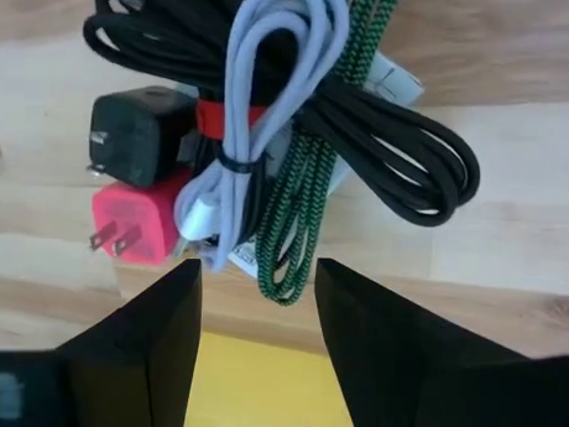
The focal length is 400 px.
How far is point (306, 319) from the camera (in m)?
0.241
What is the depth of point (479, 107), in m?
0.165
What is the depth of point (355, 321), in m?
0.081
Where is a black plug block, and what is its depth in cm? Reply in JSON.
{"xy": [141, 118], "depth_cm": 14.7}
